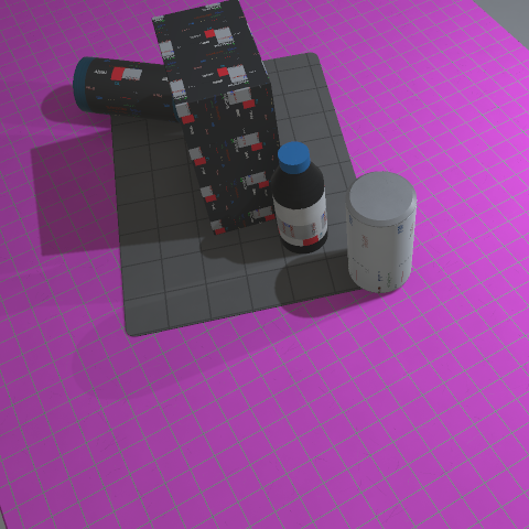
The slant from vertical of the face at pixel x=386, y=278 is 0 deg.
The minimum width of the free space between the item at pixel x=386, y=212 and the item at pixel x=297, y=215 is 1.4 inches.
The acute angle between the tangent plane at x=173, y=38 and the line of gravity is 90 deg.
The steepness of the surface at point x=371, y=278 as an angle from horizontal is 90 deg.
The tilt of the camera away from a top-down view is 35 deg.
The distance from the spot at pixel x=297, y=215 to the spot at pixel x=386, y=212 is 4.3 inches.
